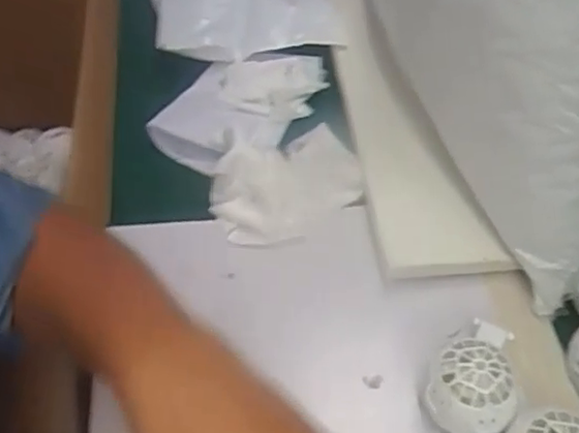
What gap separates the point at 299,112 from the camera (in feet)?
1.99

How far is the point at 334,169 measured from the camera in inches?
23.03

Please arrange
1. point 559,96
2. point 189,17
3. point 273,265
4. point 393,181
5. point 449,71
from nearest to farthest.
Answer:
point 559,96, point 449,71, point 273,265, point 393,181, point 189,17

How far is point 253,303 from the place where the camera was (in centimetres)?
52.0

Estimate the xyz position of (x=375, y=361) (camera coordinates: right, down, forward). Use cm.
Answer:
(6.2, 10.4, 48.6)

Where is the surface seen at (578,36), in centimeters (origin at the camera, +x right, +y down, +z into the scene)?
(18.4, -11.4, 41.4)

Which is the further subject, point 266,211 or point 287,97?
point 287,97

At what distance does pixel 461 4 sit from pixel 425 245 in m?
0.21

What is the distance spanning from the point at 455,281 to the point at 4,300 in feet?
1.04

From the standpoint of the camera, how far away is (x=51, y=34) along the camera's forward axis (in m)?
0.81

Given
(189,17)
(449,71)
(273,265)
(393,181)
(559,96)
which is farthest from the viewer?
(189,17)

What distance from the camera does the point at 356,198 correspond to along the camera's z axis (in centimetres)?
57.2

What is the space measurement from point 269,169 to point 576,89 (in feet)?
0.81

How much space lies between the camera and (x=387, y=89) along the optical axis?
1.997ft

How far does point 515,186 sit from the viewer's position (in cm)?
47.4

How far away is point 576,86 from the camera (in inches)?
17.00

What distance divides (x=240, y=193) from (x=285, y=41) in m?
0.18

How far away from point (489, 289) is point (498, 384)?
0.10 m

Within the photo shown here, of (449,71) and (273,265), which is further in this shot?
(273,265)

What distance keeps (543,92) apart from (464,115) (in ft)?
0.19

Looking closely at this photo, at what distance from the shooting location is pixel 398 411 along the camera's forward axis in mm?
465

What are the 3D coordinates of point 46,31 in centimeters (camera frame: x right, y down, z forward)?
(-29.2, -22.3, 80.4)

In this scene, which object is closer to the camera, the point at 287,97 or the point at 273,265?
the point at 273,265
